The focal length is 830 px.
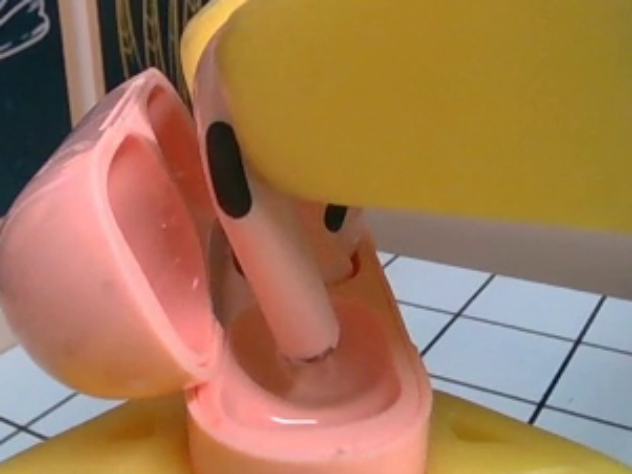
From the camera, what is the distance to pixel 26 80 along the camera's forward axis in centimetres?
65.4

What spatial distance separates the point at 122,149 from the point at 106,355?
0.019 m

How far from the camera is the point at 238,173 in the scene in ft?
0.226

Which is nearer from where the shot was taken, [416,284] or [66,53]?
[66,53]

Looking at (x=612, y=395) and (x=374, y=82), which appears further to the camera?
(x=612, y=395)

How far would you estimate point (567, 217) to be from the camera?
0.189 feet

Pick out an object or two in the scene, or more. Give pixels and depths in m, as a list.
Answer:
- pink charging case (305,470): 0.064 m
- earbud stem (295,300): 0.071 m

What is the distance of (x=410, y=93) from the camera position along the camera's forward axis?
0.058 m

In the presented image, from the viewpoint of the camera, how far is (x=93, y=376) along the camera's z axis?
67 mm

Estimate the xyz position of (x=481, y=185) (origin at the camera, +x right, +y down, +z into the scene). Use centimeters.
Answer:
(1.2, -0.4, 5.9)

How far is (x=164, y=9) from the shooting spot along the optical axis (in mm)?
783

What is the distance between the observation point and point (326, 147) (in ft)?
0.206

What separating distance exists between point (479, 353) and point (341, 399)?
0.614m

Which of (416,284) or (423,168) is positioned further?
(416,284)

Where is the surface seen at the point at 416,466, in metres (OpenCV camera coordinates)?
(0.008, 0.018, 0.069)

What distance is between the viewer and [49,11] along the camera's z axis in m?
0.662

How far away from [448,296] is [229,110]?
709mm

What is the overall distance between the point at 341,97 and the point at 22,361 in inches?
26.23
